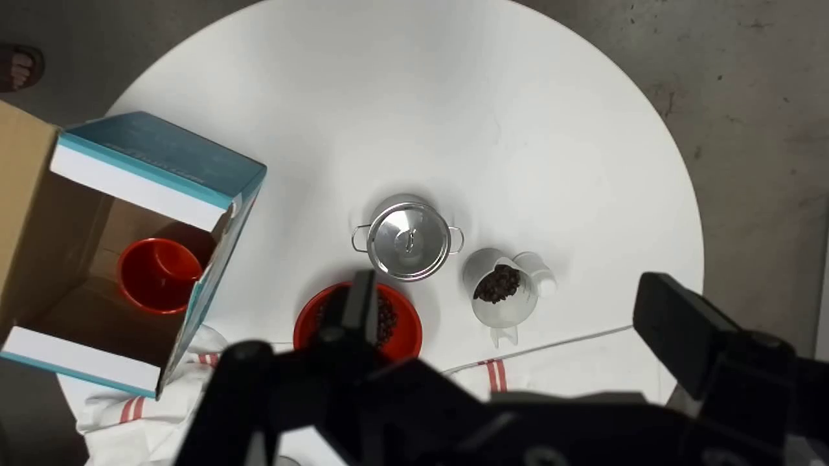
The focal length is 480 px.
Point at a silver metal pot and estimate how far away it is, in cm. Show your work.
Pixel: (410, 232)
Edge pixels: (380, 270), (434, 209)
Apparent size = √((434 − 380)² + (270 − 209)²) = 81 px
True size ≈ 9.7 cm
Depth = focal length × true size / apparent size = 480 × 9.7 / 81 = 57.5 cm
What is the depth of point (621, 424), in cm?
9.1
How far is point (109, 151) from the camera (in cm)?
40.4
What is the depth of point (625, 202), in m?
0.645
